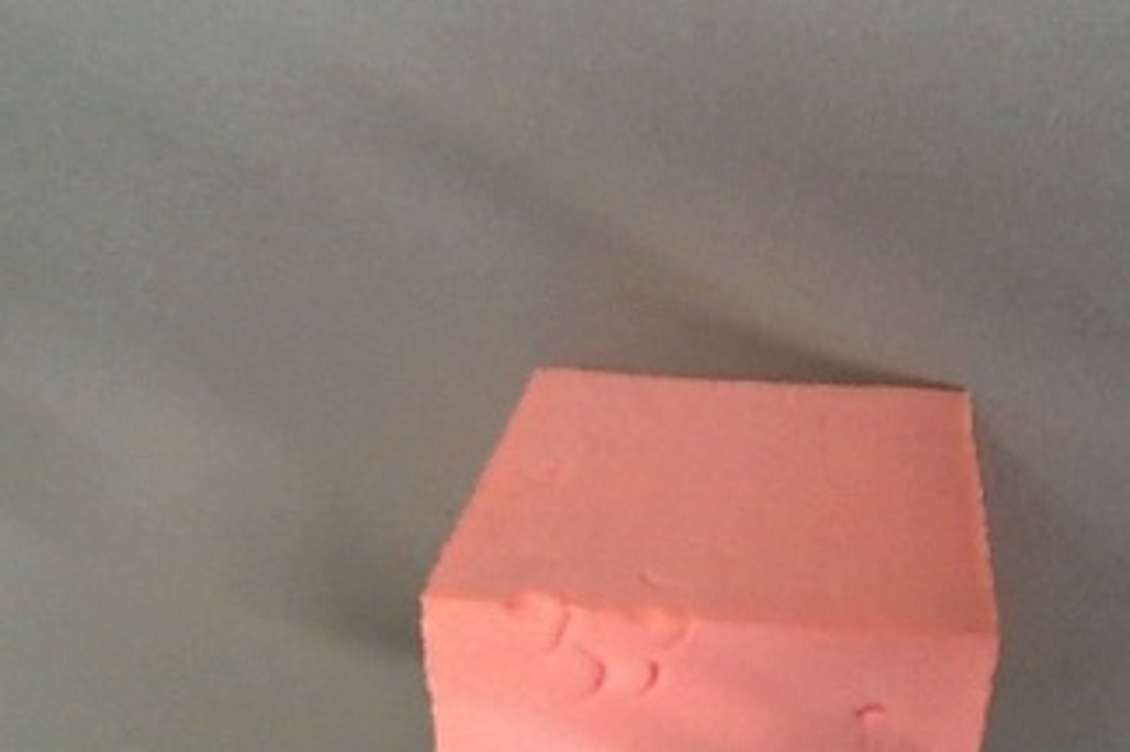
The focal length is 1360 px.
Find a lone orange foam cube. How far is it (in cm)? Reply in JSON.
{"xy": [722, 676], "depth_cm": 14.9}
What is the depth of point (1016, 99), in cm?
17.3
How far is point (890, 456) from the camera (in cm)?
17.8
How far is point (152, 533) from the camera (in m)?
0.218
